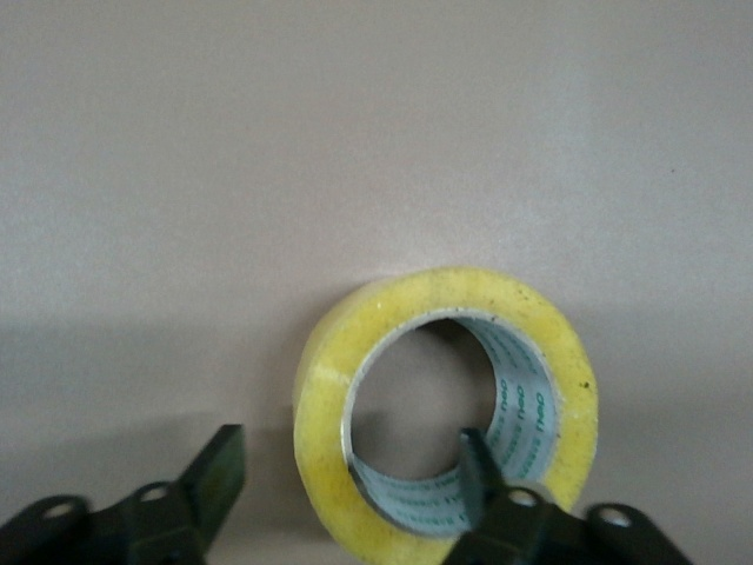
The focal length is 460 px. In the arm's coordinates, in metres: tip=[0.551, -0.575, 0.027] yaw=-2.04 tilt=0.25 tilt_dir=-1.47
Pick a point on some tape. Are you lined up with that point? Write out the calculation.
Tape: pixel (391, 520)
Going straight down, the gripper lands at: (351, 460)
Error right in the picture ≈ 0.010 m
Error up in the picture ≈ -0.014 m
Picture right, in the arm's axes = (cos(yaw), sin(yaw)) = (cos(-2.04), sin(-2.04)) = (-0.452, -0.892)
Picture up, in the arm's axes = (-sin(yaw), cos(yaw)) = (0.892, -0.452)
Move = error right × picture right + error up × picture up = 0.010 × (-0.452, -0.892) + (-0.014) × (0.892, -0.452) = (-0.017, -0.003) m
New position = tip + move = (0.551, -0.575) + (-0.017, -0.003) = (0.534, -0.578) m
Length of the move = √((-0.017)² + (-0.003)²) = 0.017 m
Lined up (within 0.02 m)? 0.017 < 0.02, so yes
